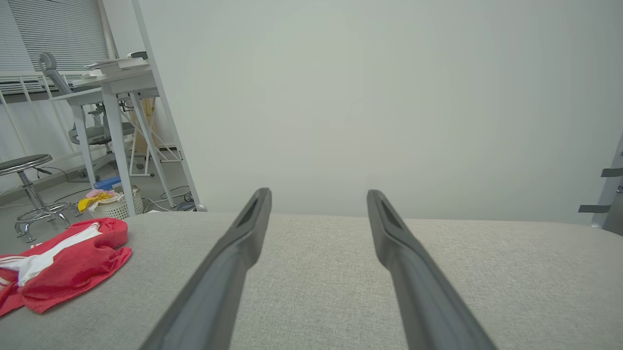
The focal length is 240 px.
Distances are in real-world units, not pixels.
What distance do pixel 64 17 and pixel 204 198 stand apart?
3036mm

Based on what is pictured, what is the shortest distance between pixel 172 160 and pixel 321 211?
2.570 metres

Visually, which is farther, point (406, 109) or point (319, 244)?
point (406, 109)

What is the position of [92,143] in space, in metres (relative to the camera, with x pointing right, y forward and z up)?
(-2.093, 2.225, 0.295)

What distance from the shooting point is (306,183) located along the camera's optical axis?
72.8 centimetres

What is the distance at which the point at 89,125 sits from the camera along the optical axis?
232.4 cm

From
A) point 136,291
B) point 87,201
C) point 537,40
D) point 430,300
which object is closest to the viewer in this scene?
point 430,300

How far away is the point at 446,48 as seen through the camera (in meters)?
0.494

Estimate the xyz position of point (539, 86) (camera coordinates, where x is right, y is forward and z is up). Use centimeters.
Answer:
(47.2, 47.1, 18.2)

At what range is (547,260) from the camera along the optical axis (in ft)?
1.019

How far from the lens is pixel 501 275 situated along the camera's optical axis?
11.57 inches

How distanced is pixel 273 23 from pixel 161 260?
571 millimetres

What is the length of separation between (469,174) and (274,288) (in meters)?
0.536

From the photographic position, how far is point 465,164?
0.575 metres

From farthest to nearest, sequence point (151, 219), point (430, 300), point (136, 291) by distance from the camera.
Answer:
1. point (151, 219)
2. point (136, 291)
3. point (430, 300)

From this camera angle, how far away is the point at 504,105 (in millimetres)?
503

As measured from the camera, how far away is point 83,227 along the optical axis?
460 millimetres

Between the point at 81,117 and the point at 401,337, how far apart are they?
210.3 centimetres

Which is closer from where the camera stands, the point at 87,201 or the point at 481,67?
the point at 481,67

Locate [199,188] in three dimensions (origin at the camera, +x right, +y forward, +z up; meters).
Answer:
(-0.411, 0.882, -0.053)

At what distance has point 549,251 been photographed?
1.077 ft

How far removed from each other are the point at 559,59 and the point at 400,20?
1.053 ft

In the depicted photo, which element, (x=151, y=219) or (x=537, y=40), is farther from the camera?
(x=151, y=219)
